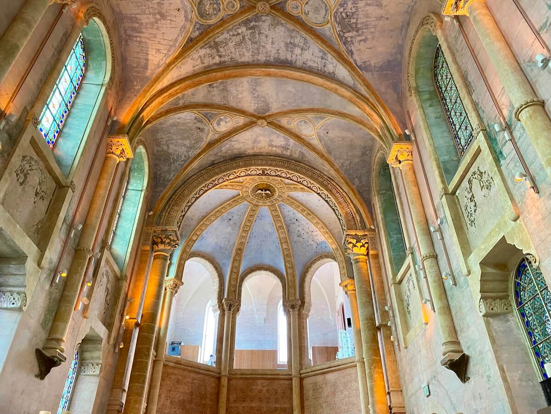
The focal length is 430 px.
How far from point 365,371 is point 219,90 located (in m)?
10.4

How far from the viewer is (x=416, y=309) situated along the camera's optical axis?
10.3 meters

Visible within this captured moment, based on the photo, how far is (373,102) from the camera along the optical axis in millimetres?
11906

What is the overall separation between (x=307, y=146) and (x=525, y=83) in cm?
1000

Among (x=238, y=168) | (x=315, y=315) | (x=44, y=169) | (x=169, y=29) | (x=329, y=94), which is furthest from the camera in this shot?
(x=315, y=315)

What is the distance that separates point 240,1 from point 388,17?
12.7ft

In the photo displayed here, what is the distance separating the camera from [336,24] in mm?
11539

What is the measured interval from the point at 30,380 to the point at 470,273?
7.70 meters

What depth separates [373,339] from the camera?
13.3m

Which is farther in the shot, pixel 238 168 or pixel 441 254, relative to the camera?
pixel 238 168

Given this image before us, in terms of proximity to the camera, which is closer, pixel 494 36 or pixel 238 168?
pixel 494 36

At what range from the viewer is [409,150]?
10758 mm

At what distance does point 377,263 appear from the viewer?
14.4 meters

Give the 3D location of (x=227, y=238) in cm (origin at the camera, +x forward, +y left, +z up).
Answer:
(2097, 229, -152)

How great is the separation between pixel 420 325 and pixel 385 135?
5.01 m

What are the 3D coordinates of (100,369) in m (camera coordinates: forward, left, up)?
(10.38, 4.19, -3.87)

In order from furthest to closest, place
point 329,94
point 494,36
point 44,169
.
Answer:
point 329,94 → point 44,169 → point 494,36

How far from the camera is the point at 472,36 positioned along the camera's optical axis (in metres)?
7.80

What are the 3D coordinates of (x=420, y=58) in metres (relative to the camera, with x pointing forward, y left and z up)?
(10.52, -3.51, 3.59)

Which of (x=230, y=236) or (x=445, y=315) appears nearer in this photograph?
(x=445, y=315)

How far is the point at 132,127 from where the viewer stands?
11.2 metres

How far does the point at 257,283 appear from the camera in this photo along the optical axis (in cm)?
2525

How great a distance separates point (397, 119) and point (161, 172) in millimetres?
8382
